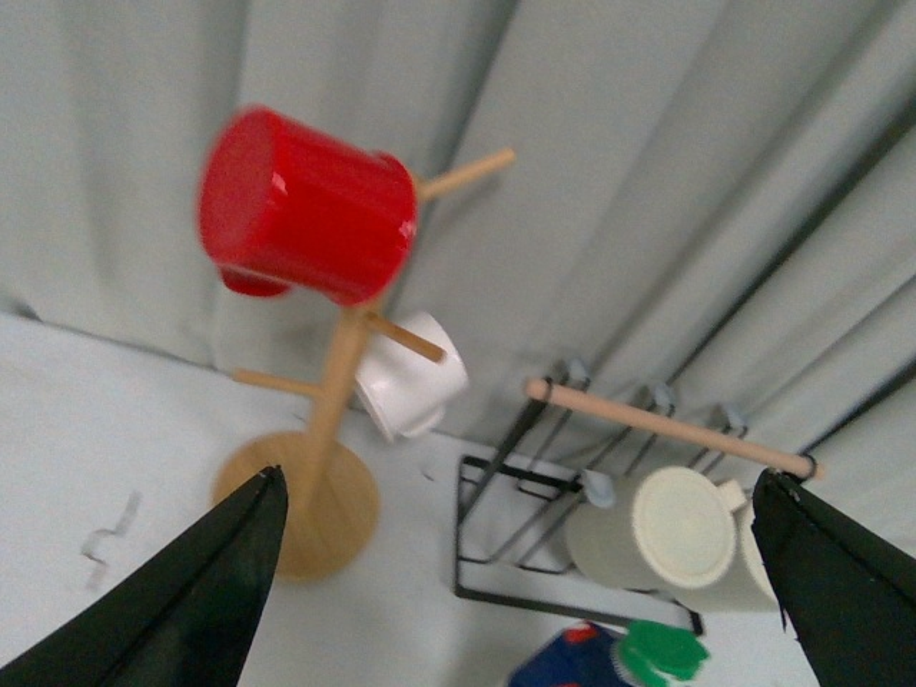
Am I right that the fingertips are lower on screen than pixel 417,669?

no

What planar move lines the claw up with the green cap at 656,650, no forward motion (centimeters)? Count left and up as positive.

[-7.1, -14.8]

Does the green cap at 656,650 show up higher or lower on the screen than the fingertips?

lower

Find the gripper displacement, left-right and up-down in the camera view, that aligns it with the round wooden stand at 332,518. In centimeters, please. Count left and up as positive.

[10.3, -25.7]

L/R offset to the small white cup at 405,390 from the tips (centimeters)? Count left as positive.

4.1

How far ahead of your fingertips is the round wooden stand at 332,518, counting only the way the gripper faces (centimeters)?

23.5

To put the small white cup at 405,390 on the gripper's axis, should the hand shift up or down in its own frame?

down

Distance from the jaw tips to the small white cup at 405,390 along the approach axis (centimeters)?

22.4

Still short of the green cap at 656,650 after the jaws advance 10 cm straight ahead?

no

